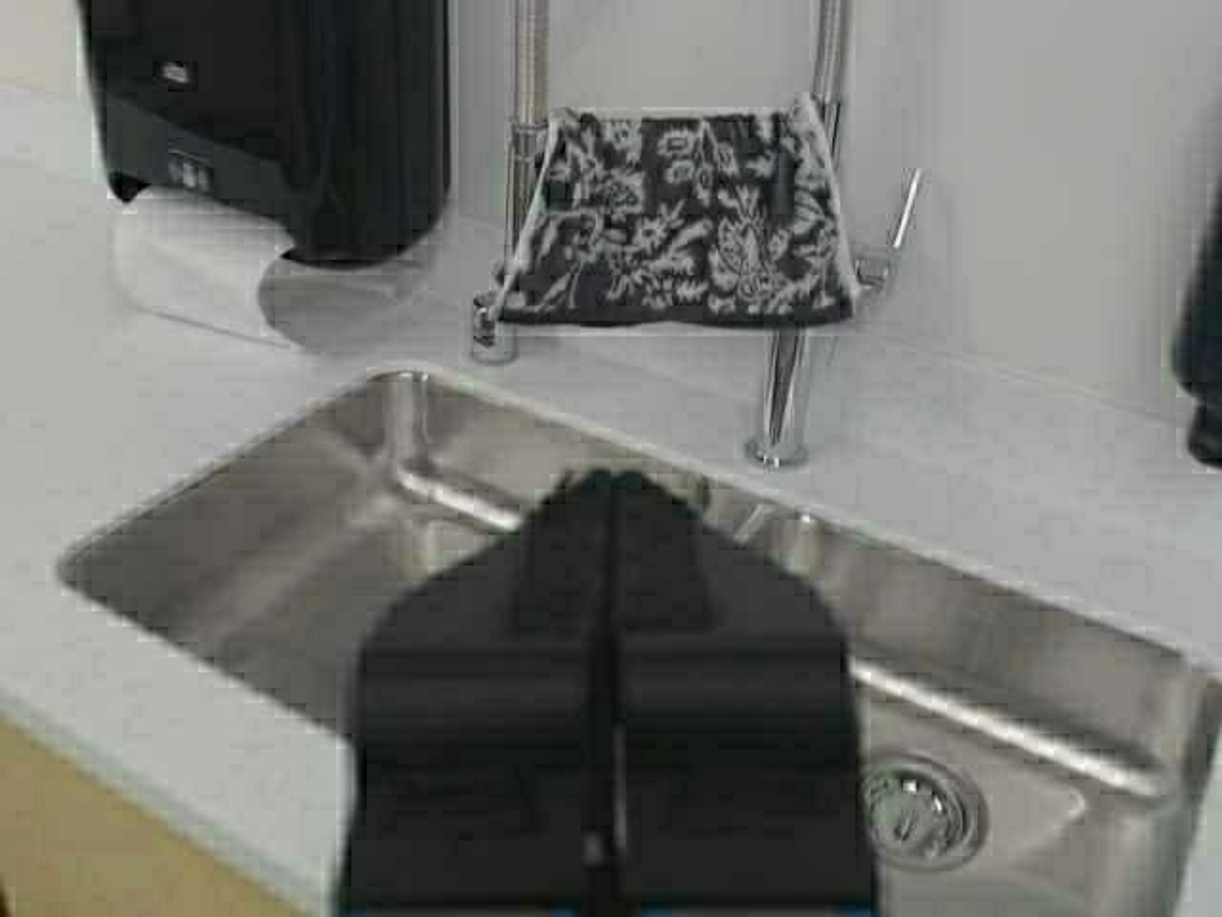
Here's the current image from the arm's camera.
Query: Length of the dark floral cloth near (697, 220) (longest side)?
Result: 205 mm
